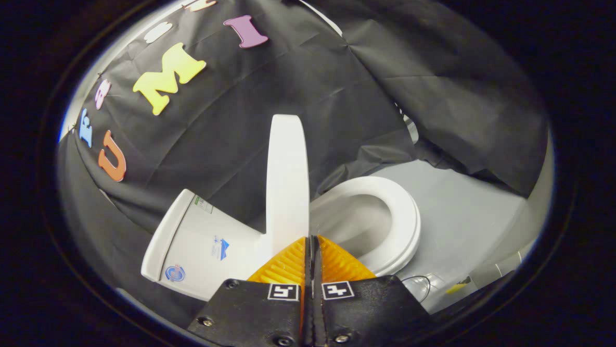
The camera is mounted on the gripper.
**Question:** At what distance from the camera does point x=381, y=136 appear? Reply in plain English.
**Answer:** Relative to the camera, point x=381, y=136 sits at a depth of 1018mm.

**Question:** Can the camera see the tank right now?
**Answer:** yes

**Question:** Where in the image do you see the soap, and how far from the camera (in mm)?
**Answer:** I don't see the soap anywhere in the frame.

